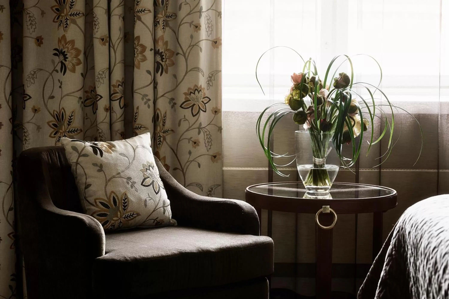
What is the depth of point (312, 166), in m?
4.002
